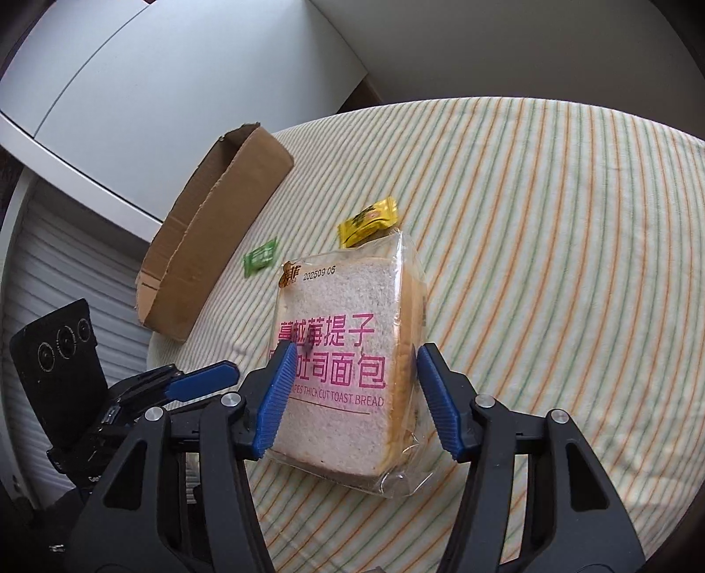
[request] Pick the nearer of the surface at column 189, row 81 and the surface at column 250, row 333.
[reply] Between the surface at column 250, row 333 and the surface at column 189, row 81, the nearer to the camera turns out to be the surface at column 250, row 333.
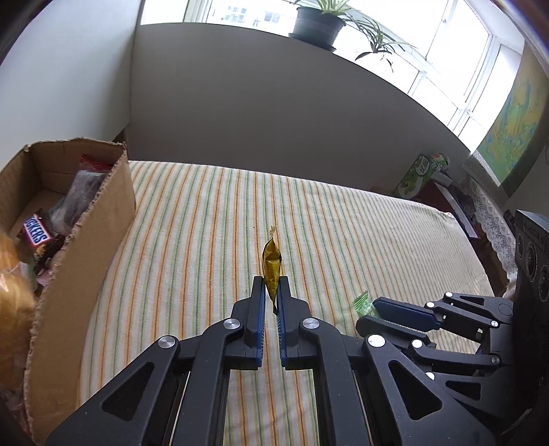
[request] Pick the nearer of the surface at column 145, row 283 and the surface at column 248, row 356.
[reply] Between the surface at column 248, row 356 and the surface at column 145, row 283, the nearer to the camera turns out to be the surface at column 248, row 356.
